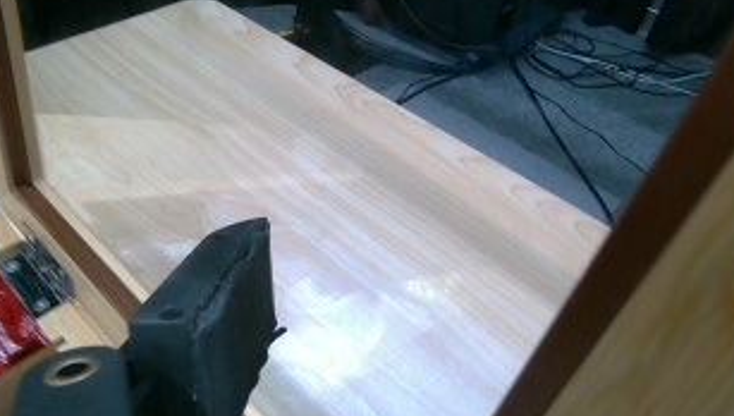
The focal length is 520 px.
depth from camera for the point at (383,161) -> 35.9cm
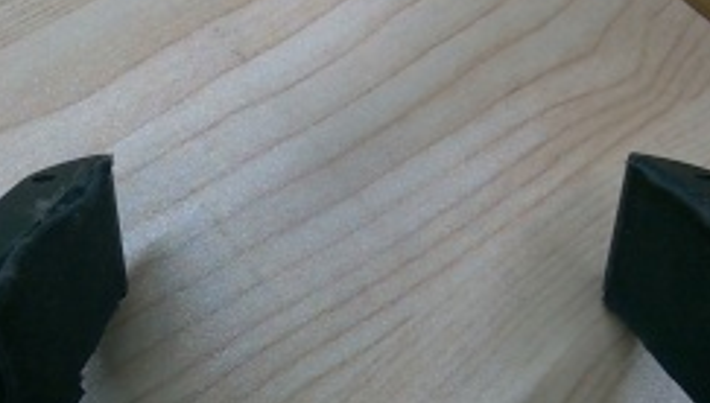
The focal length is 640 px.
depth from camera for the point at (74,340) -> 7.4cm
